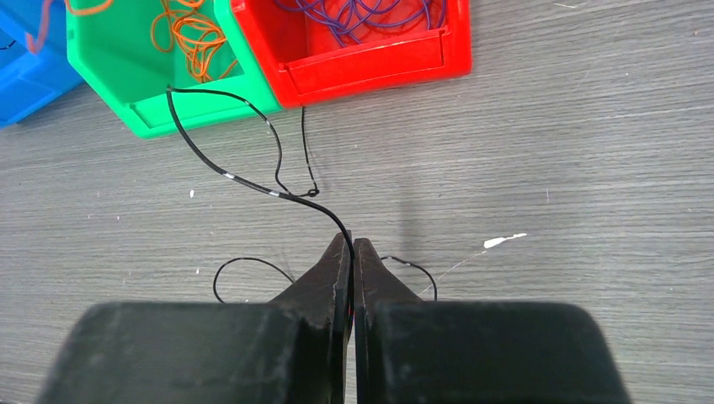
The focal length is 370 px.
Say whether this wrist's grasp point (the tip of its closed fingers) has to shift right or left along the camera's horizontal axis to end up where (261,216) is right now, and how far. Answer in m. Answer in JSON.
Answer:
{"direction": "left", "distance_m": 0.070}

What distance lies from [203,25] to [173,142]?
96mm

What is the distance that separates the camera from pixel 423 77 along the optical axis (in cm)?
21.2

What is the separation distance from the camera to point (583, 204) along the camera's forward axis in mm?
209

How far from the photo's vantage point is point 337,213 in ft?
0.833

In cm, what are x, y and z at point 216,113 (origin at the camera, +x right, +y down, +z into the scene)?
(-9.7, -6.1, 24.6)

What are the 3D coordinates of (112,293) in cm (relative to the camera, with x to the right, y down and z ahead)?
(-21.3, 7.8, 31.2)

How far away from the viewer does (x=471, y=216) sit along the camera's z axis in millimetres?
228

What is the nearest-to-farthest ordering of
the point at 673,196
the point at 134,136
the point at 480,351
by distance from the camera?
1. the point at 480,351
2. the point at 673,196
3. the point at 134,136

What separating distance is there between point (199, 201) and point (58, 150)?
17.1cm

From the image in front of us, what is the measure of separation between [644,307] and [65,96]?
483 millimetres

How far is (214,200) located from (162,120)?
0.224ft

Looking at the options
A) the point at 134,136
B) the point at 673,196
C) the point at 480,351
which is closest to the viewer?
the point at 480,351

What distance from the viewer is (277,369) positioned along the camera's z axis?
3.4 cm

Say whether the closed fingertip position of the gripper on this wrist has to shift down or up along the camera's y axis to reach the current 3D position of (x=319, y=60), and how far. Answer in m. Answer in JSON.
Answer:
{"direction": "up", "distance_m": 0.100}

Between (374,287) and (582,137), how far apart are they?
7.27 inches

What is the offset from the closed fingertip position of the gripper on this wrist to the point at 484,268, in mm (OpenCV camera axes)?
(80, 24, 75)

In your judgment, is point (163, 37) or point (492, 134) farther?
point (163, 37)

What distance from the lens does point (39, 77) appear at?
0.283 m

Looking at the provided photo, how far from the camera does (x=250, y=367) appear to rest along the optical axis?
31 millimetres

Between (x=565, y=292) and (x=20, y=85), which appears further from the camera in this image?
(x=20, y=85)

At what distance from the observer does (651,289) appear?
19.8 centimetres

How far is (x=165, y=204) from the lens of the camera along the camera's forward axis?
29.9 cm

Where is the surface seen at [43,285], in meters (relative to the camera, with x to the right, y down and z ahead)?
(-0.296, 0.077, 0.337)

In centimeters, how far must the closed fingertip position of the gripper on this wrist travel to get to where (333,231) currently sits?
10.6

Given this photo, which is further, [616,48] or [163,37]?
[163,37]

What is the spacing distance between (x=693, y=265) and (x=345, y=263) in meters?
0.201
